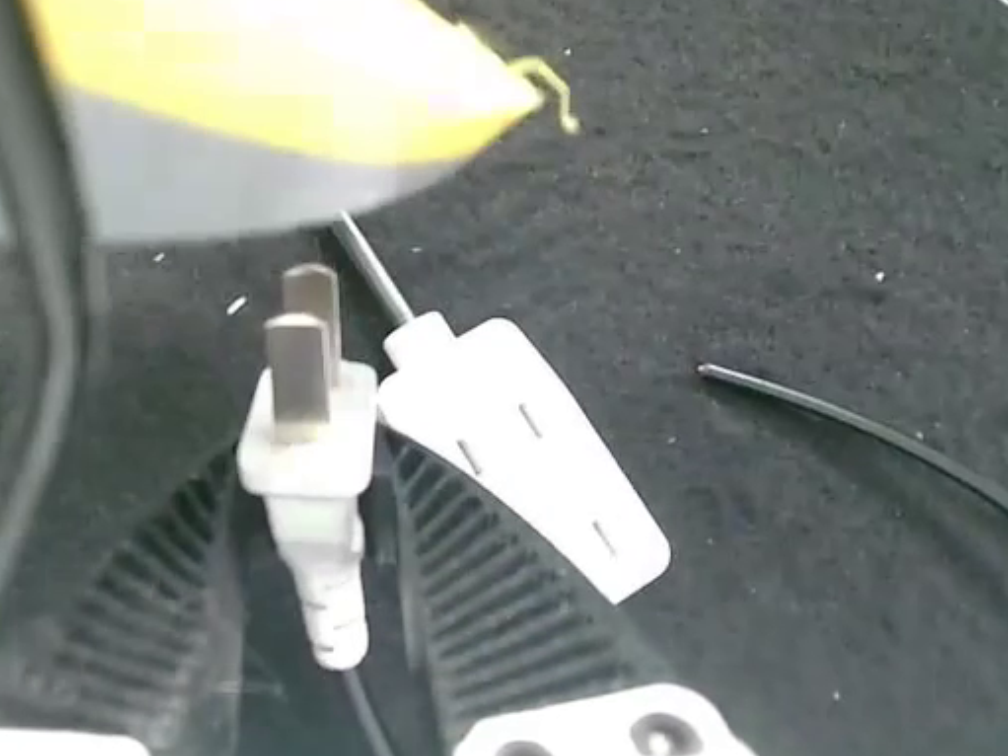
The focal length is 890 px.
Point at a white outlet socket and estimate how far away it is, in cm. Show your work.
Location: (535, 454)
Edge pixels: (395, 331), (670, 547)
Size in pixels = √((670 − 395)² + (547 − 331)²) = 350 px
Physical size ≈ 5.8 cm
Depth = focal length × physical size / size in pixels = 890 × 5.8 / 350 = 14.7 cm
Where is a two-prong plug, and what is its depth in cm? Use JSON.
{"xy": [302, 447], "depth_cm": 11.0}
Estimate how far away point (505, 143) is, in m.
0.179
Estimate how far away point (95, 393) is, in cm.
15.5
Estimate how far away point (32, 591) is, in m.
0.145
